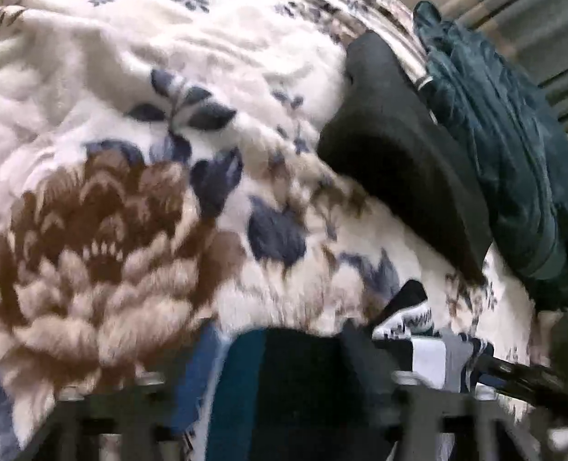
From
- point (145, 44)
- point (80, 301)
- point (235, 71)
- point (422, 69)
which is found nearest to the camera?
point (80, 301)

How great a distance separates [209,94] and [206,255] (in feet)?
0.333

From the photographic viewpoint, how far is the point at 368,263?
0.720 feet

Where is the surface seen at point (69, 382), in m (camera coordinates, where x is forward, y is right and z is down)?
(0.087, -0.098, 0.068)

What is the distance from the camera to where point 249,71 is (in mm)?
216

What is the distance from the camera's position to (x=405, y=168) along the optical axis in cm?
21.3

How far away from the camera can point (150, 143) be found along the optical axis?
5.87 inches

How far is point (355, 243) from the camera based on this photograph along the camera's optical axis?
0.216 metres

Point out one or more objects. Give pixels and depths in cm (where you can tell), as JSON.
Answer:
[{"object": "folded black garment", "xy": [402, 159], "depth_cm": 20.8}, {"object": "dark teal garment", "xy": [517, 168]}, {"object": "fleecy cream blanket", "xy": [100, 90], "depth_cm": 13.6}]

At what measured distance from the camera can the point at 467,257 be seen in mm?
291

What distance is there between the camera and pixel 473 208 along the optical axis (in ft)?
1.049

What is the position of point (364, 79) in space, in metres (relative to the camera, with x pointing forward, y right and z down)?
(0.234, 0.077, -0.144)

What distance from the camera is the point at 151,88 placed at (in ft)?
0.483

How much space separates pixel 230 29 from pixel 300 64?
82 millimetres

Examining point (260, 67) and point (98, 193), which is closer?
point (98, 193)

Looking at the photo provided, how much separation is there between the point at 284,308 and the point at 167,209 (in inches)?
3.49

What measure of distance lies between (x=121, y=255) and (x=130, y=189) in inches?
1.45

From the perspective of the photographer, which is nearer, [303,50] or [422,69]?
[303,50]
